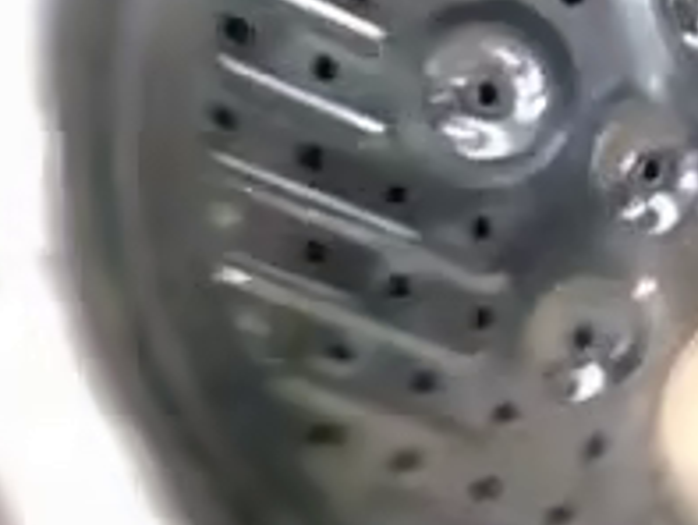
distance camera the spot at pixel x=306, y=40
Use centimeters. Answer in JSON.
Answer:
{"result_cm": 33.5}
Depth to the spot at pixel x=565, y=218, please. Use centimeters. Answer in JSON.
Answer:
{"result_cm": 33.9}
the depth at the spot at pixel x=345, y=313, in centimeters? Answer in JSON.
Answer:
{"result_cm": 33.8}
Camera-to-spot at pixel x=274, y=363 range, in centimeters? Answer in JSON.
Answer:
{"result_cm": 33.3}
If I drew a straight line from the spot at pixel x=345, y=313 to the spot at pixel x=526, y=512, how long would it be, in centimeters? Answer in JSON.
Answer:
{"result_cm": 8.0}
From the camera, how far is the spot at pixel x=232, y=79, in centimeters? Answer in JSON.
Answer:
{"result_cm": 33.3}
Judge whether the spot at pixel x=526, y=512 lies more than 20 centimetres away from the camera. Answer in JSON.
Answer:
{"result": true}
